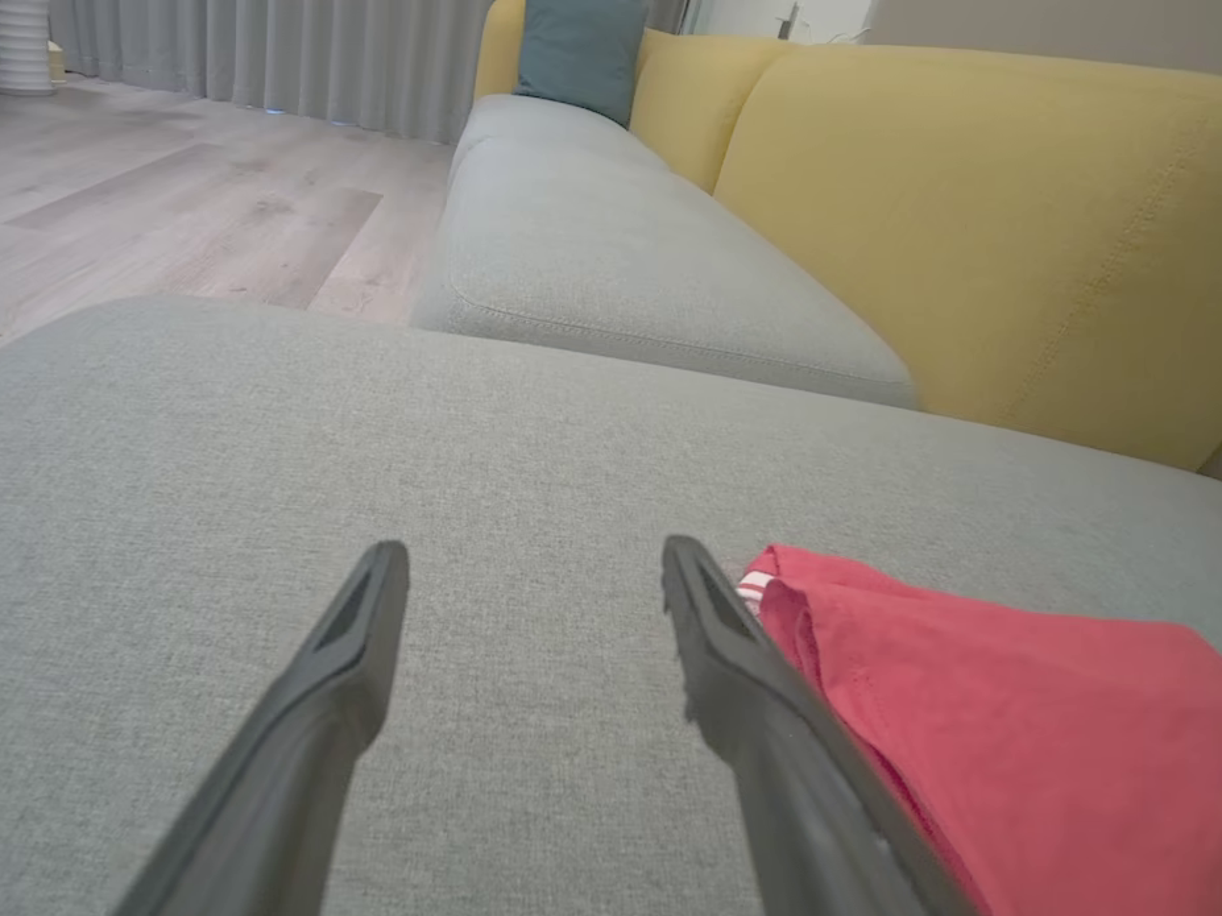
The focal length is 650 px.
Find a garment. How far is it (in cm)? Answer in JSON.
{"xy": [1138, 821], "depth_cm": 18.0}
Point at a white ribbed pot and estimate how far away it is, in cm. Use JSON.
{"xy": [30, 61], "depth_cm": 245.8}
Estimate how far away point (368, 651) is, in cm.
8.2
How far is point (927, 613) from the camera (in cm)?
23.2
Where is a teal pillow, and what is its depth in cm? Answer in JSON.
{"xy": [580, 41], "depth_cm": 234.9}
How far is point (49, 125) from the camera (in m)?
2.203
